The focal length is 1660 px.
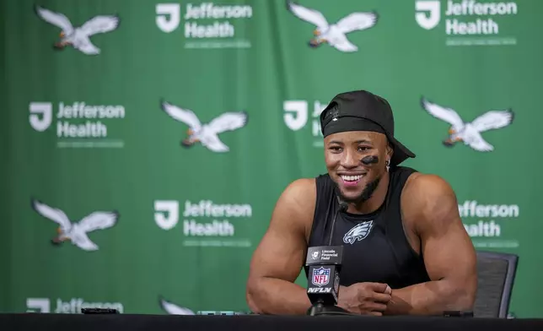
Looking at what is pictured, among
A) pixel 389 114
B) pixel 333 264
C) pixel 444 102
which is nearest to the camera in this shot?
pixel 333 264

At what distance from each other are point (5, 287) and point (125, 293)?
654mm

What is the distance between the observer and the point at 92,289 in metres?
8.54

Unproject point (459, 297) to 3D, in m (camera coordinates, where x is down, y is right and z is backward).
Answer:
(0.40, 0.57, -5.08)

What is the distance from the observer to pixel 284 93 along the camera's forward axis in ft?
27.3

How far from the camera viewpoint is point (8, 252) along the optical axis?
8.68 meters

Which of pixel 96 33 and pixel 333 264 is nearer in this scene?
pixel 333 264

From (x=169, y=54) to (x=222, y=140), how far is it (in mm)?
538

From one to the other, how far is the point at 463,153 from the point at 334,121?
9.18 feet

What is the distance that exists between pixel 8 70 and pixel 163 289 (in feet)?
4.71

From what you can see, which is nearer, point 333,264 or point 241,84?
point 333,264

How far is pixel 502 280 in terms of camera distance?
6066 millimetres

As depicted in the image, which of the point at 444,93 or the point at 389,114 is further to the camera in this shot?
the point at 444,93

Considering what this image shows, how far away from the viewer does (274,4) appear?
27.5 feet

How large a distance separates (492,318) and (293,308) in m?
1.90

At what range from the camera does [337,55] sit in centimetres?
831

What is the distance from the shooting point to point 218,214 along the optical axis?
8.36 m

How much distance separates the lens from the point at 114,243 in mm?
8555

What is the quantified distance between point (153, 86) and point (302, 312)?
3609mm

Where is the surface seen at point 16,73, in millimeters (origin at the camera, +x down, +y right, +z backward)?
(-486, -1343, -8750)

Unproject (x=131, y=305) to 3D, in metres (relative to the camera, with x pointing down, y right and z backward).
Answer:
(0.71, -0.72, -8.48)

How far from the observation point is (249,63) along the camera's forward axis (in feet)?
27.5

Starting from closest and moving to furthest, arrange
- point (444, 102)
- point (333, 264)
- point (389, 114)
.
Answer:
point (333, 264) < point (389, 114) < point (444, 102)
